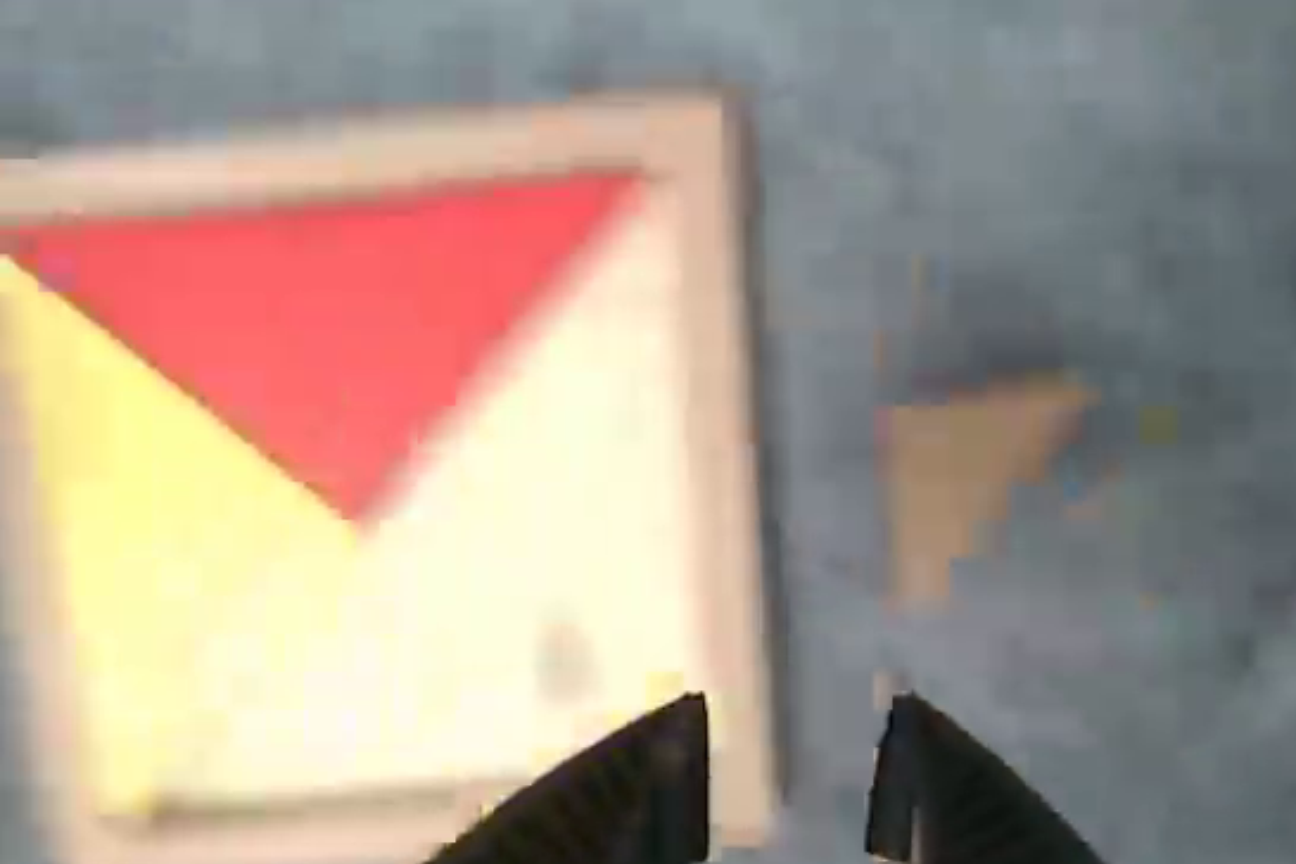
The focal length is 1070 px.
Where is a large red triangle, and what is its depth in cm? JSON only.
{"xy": [328, 331], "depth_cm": 17.7}
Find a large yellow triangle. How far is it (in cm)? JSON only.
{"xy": [202, 563], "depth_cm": 18.6}
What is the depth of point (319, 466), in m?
0.182
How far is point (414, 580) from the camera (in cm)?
18.5
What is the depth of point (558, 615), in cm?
18.5
